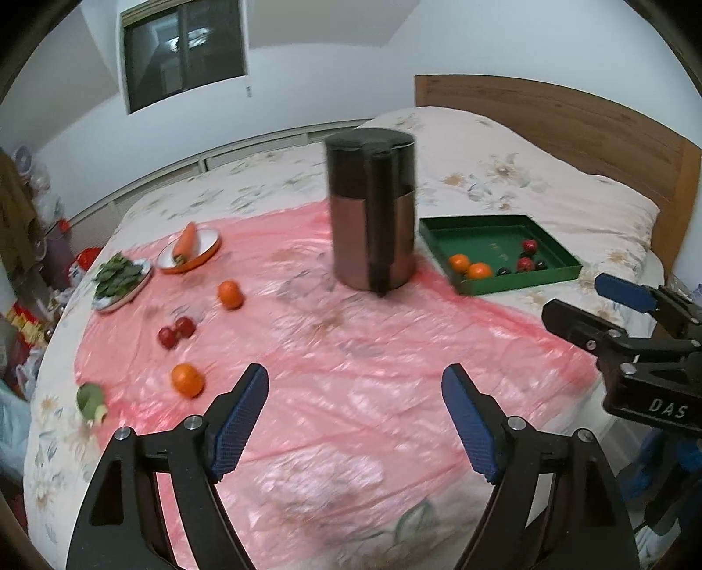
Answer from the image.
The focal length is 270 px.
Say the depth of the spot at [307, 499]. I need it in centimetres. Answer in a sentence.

In camera coordinates, the spot at [307, 499] has a depth of 18.1 cm.

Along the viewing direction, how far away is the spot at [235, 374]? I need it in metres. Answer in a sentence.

In this image, the depth of the spot at [235, 374] is roughly 0.303 m.

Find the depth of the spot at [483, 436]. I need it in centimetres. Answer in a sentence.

The estimated depth of the spot at [483, 436] from the camera is 6.9 cm.

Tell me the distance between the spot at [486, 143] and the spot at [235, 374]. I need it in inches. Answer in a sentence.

The actual distance between the spot at [486, 143] and the spot at [235, 374] is close to 41.5 in.

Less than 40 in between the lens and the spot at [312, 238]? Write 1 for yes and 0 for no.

1

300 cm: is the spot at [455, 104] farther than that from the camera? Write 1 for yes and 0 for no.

0

